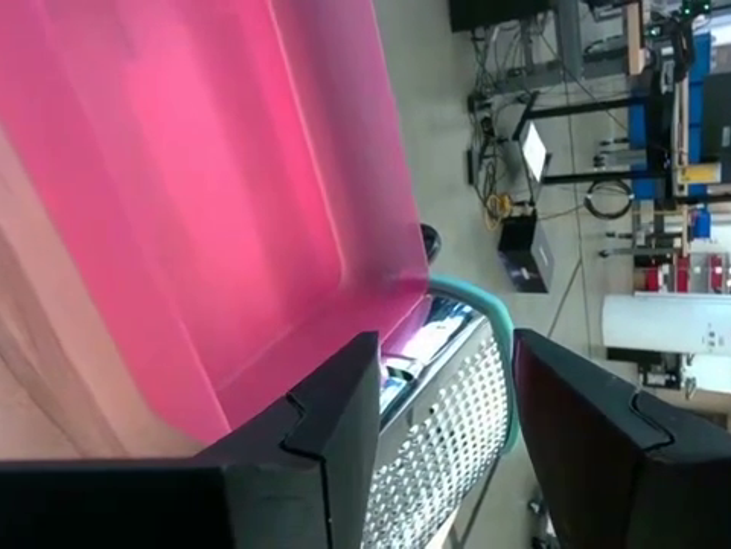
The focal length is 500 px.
i need the depth for pixel [26, 195]
Report lengths in cm.
approx. 20.6 centimeters
i need the depth for pixel [573, 224]
Report lengths in cm.
approx. 444.0 centimeters
i need the depth for pixel [683, 342]
Report lengths in cm.
approx. 525.0 centimeters
i need the depth for pixel [364, 141]
Report lengths in cm.
approx. 32.5 centimeters
i need the depth for pixel [6, 150]
Report lengths in cm.
approx. 20.1 centimeters
